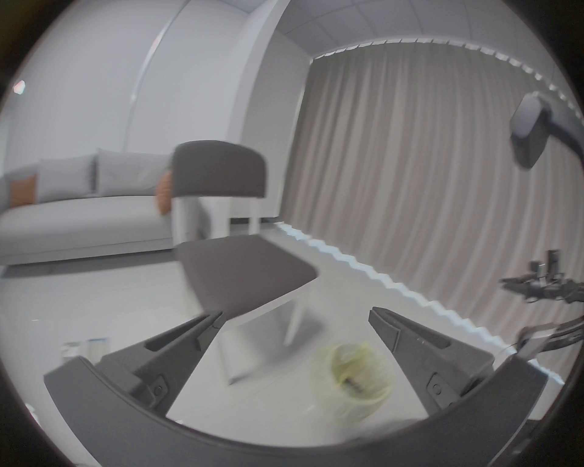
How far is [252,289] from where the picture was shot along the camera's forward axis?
1.156 ft

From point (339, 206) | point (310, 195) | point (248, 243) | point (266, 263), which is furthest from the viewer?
point (310, 195)

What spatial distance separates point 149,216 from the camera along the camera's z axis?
76.7 cm

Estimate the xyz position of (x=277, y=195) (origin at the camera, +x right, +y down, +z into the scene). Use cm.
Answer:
(-24.9, -61.2, 239.7)

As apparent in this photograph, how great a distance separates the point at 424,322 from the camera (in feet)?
2.86

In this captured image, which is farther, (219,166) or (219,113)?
(219,113)

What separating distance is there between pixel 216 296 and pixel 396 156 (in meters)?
1.74

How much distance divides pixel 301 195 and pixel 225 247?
1.78 meters

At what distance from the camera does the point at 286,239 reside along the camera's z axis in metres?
1.96

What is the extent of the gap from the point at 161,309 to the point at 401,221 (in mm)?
1887

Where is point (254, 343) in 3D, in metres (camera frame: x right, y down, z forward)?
(-0.178, 0.497, 0.628)

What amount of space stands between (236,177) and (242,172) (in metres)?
0.03

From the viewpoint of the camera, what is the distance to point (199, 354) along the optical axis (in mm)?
63

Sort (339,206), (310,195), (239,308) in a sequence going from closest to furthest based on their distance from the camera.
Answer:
(239,308) < (339,206) < (310,195)

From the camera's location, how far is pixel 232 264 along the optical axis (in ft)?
1.42

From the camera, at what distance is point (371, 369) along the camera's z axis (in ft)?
1.35

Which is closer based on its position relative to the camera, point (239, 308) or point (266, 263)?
point (239, 308)

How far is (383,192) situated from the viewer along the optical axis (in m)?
1.38

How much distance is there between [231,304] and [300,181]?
208.7cm

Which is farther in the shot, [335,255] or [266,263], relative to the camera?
[335,255]

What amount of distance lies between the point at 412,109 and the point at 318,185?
1376mm

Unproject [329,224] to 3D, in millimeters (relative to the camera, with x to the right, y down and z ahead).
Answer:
(436, -127, 1871)

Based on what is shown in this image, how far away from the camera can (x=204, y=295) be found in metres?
0.30
